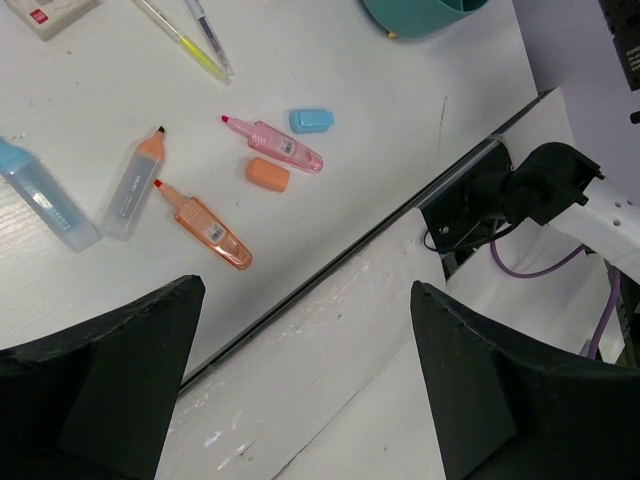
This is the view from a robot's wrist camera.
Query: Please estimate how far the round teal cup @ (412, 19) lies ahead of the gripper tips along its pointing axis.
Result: It's 37.2cm.
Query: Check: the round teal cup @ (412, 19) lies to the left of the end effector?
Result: No.
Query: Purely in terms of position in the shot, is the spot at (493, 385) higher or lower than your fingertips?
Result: The spot at (493, 385) is lower in the shot.
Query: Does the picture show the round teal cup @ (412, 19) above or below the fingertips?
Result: The round teal cup @ (412, 19) appears above the fingertips in the picture.
